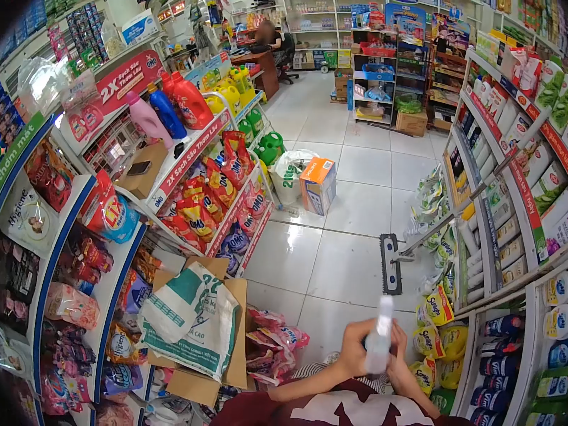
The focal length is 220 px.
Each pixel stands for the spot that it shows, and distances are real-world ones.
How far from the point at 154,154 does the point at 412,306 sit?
169.6 centimetres

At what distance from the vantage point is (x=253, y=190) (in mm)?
1477

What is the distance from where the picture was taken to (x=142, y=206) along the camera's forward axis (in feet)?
2.404

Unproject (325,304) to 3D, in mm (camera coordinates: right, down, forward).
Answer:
(258, 586, 1309)

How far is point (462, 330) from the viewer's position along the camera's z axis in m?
0.734

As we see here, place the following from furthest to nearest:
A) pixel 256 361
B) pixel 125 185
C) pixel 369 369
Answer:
pixel 256 361 > pixel 125 185 > pixel 369 369

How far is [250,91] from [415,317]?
1928 mm

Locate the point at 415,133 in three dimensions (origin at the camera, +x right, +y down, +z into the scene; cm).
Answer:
(141.3, -87.9, 196.8)

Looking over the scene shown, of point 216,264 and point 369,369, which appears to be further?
point 216,264

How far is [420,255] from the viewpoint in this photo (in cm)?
136.4

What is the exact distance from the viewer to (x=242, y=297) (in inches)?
31.48

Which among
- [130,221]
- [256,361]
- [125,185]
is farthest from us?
[256,361]

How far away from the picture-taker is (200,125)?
3.185 ft

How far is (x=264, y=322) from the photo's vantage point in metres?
1.120

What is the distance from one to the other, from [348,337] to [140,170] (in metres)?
0.978

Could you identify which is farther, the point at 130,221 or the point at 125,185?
the point at 125,185

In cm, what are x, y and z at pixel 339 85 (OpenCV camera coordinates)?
(74.9, -177.5, 260.4)

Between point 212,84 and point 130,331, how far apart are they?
63.87 inches

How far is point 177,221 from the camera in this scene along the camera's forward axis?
884mm

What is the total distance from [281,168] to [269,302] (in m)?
1.014

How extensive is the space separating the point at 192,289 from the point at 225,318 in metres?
0.213

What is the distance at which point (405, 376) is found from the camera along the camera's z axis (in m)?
0.298

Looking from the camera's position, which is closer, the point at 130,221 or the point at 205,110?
the point at 130,221
